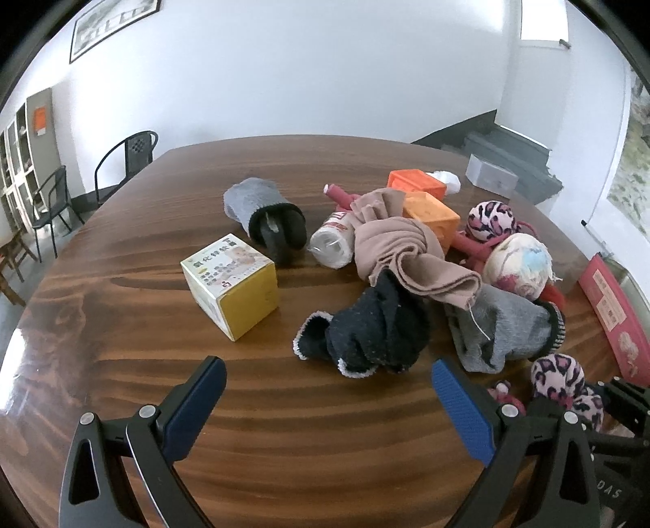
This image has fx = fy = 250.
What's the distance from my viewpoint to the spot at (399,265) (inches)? Roughly 5.5 in from the viewpoint.
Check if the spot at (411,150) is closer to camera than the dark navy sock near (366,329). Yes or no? No.
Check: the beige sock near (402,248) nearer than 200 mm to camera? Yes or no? Yes.
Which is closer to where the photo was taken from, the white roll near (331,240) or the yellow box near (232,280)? Should be the yellow box.
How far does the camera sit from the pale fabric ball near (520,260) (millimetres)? I'd estimate 154 mm.
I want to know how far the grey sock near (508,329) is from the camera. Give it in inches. Around 5.0 in.
